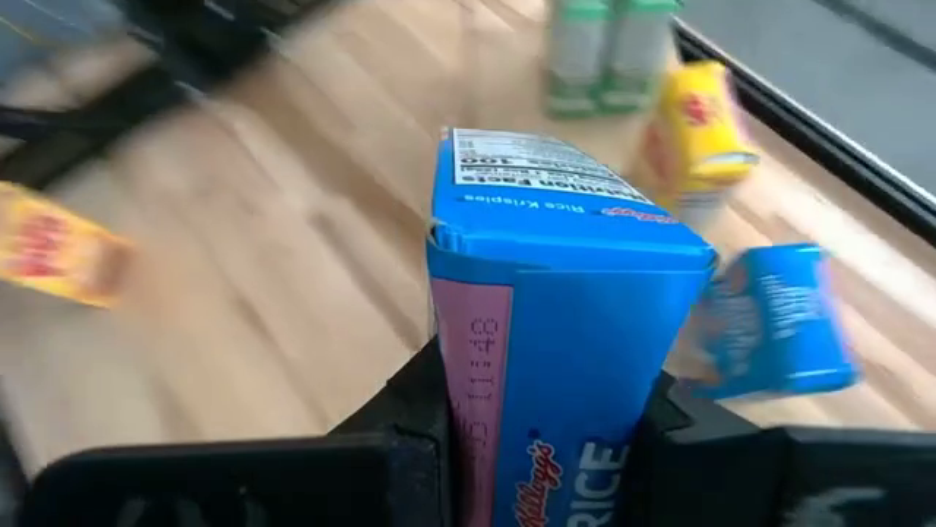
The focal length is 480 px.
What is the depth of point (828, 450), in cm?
3.6
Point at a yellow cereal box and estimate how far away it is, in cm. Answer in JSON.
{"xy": [63, 256], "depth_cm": 41.4}
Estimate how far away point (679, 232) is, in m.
0.069
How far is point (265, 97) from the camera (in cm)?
53.7
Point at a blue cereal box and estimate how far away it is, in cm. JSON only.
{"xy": [571, 271], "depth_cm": 6.1}
